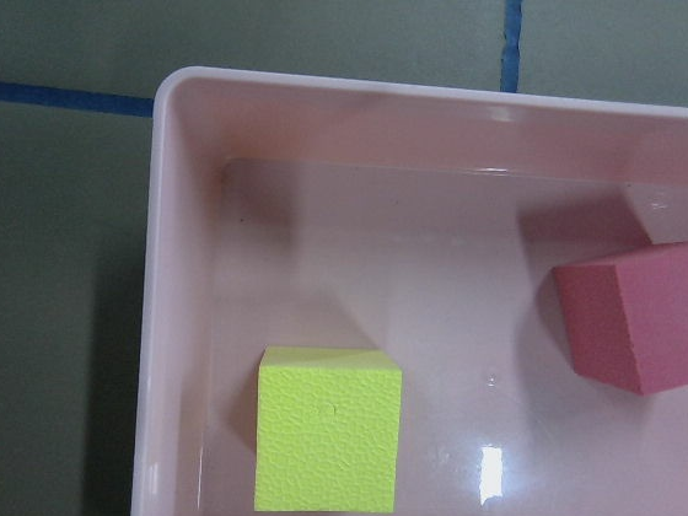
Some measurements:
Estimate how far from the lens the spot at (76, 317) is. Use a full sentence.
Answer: Along the camera's viewing axis, the spot at (76, 317) is 11.6 inches out.
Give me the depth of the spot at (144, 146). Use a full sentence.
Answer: The distance between the camera and the spot at (144, 146) comes out to 11.9 inches.
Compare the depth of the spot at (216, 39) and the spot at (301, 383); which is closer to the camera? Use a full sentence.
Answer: Looking at the spot at (216, 39) and the spot at (301, 383), the camera sits closer to the spot at (301, 383).
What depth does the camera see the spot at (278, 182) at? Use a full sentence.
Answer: The z-distance from the camera to the spot at (278, 182) is 12.1 inches.
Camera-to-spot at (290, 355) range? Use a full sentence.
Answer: Seen from the camera, the spot at (290, 355) lies at a depth of 10.9 inches.
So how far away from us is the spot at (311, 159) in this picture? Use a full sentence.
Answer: The image puts the spot at (311, 159) at a depth of 12.0 inches.
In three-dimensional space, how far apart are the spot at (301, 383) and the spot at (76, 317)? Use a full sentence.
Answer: Measured in 3D, the distance from the spot at (301, 383) to the spot at (76, 317) is 5.3 inches.
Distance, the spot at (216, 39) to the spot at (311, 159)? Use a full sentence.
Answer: The spot at (216, 39) and the spot at (311, 159) are 3.2 inches apart.
